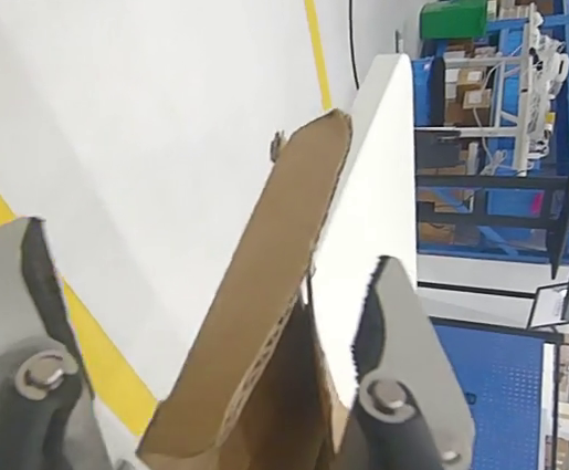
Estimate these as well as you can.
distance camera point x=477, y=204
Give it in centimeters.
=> about 318.1 centimeters
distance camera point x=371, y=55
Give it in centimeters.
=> about 284.0 centimeters
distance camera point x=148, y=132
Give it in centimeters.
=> about 110.5 centimeters
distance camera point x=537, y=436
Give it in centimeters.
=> about 348.0 centimeters
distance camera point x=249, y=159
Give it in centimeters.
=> about 157.1 centimeters
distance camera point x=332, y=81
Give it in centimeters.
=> about 224.9 centimeters
